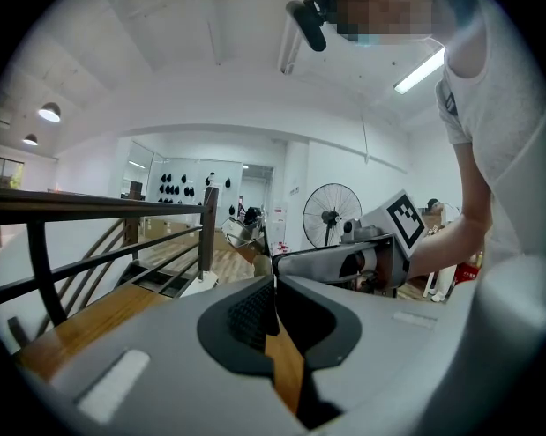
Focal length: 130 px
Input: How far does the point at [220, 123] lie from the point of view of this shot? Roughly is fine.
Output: Roughly 1.48 m
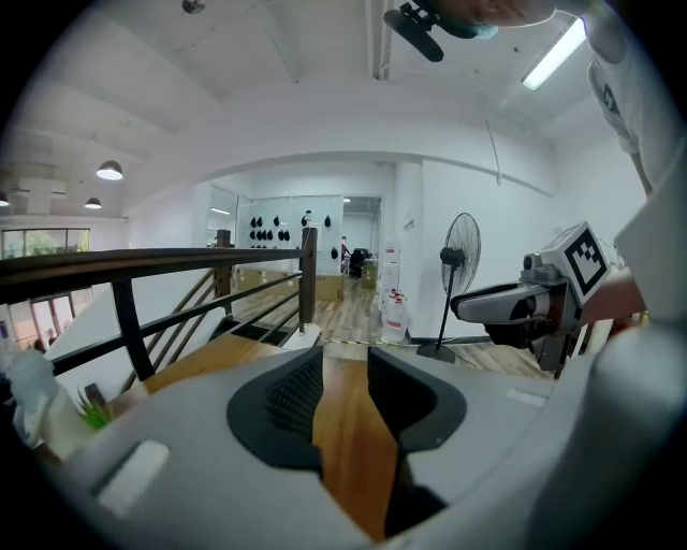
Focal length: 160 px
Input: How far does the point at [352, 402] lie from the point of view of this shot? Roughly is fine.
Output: Roughly 0.27 m
